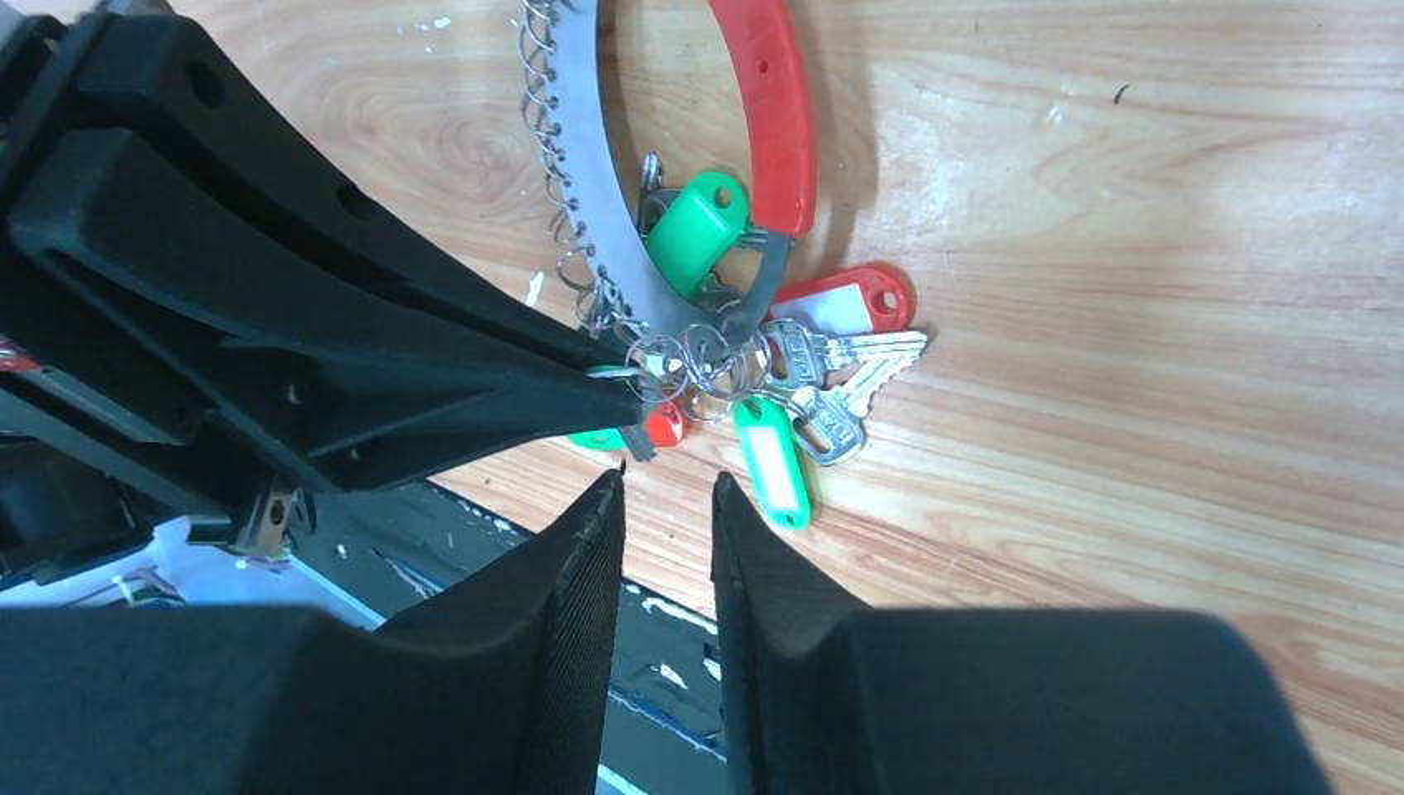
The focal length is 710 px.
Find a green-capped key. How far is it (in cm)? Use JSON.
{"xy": [699, 227], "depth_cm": 21.1}
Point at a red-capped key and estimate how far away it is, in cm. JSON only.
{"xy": [850, 302], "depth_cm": 19.9}
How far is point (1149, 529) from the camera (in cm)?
17.6
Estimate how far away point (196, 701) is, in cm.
3.1
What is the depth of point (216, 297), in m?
0.118
